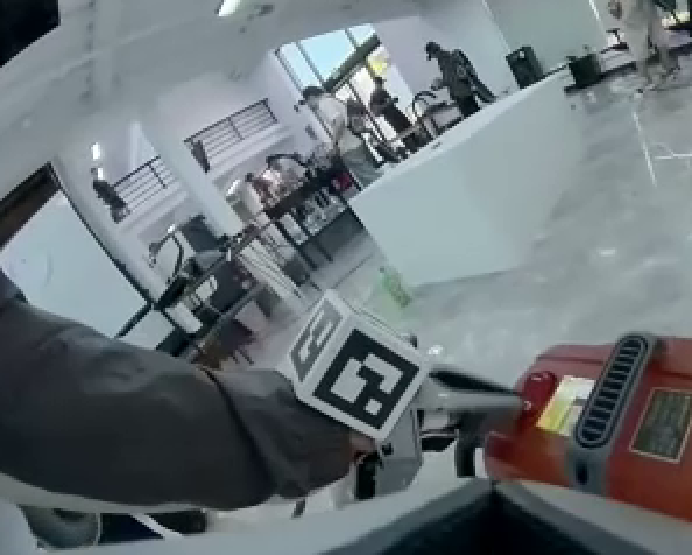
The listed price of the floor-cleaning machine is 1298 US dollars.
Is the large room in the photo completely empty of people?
No, several people are present in the room.
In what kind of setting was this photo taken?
A large, bright indoor workspace
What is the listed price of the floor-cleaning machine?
1298 US dollars
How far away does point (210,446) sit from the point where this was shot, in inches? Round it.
Approx. 9 in.
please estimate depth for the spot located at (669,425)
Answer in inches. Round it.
Approx. 6 in.
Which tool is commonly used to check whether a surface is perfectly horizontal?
A spirit level
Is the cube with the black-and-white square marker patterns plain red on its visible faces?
No, its visible faces are white with black patterns.
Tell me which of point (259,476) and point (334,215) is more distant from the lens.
Point (334,215).
